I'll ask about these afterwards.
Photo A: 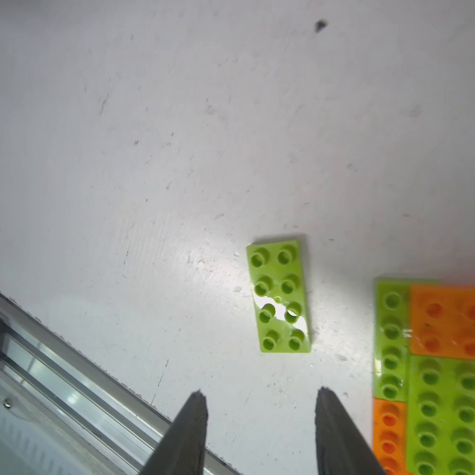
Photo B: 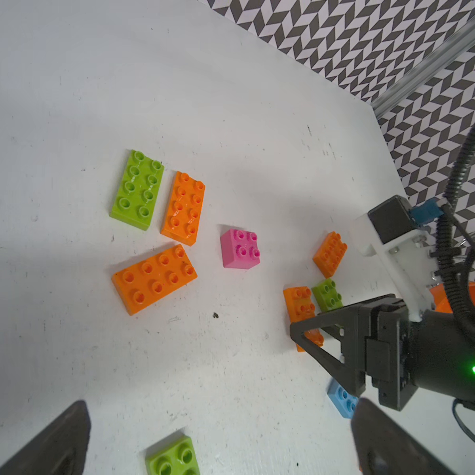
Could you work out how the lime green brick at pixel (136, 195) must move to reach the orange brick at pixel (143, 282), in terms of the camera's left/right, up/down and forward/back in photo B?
right by 1.1 centimetres, down by 6.8 centimetres, back by 1.9 centimetres
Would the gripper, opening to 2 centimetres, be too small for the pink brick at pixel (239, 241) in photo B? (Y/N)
Y
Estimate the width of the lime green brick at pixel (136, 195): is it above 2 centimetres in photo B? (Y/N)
Y
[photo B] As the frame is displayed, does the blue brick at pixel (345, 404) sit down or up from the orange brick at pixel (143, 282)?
down
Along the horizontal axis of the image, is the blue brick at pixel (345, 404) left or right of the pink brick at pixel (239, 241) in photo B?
right
